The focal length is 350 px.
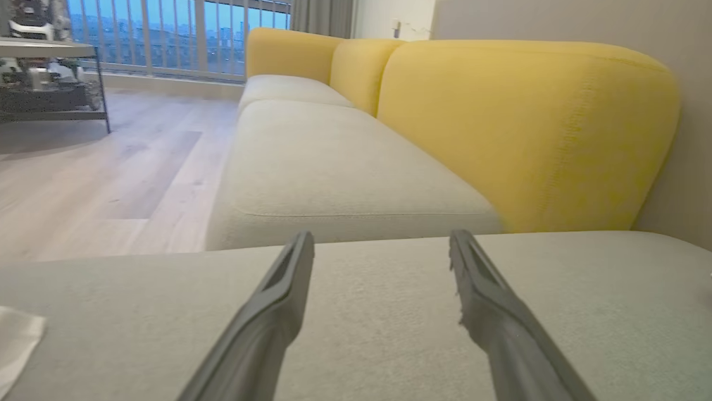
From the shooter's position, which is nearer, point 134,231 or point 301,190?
point 301,190

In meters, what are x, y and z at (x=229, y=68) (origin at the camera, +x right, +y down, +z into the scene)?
(-1.310, -1.370, 3.695)

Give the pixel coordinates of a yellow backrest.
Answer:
(534, 125)

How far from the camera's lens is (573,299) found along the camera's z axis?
345mm

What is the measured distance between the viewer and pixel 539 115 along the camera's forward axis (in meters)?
0.669

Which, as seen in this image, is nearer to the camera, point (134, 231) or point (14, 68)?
point (134, 231)

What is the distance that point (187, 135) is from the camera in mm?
2189

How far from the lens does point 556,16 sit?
1.020m

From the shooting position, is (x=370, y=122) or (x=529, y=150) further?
(x=370, y=122)

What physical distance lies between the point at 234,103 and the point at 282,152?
2874 millimetres

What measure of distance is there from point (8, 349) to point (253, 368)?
296 millimetres

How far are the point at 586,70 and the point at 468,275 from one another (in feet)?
2.295

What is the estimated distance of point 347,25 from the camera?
11.499ft

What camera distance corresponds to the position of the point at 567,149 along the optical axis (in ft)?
2.061

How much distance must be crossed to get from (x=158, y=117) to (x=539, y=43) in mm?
2545

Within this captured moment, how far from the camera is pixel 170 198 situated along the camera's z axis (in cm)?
135.7

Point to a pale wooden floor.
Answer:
[69, 168]

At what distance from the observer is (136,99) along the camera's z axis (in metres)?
2.964

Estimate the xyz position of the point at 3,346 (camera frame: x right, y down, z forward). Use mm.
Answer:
(-247, 102, 240)
